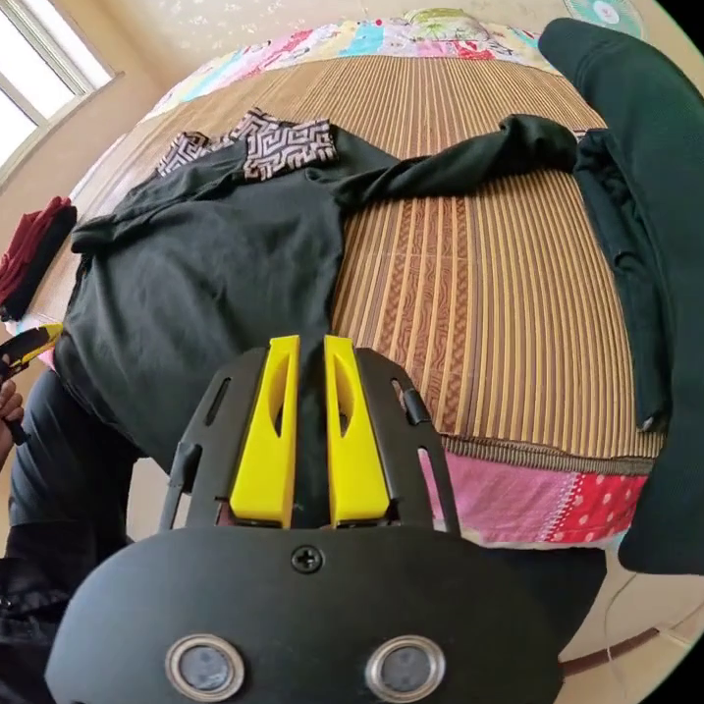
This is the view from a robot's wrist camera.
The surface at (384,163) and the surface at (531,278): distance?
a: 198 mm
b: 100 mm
a
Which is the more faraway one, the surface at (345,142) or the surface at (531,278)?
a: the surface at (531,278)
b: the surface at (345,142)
b
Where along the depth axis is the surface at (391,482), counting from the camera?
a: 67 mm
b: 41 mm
a
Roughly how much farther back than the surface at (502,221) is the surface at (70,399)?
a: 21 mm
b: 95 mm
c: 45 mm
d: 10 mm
c
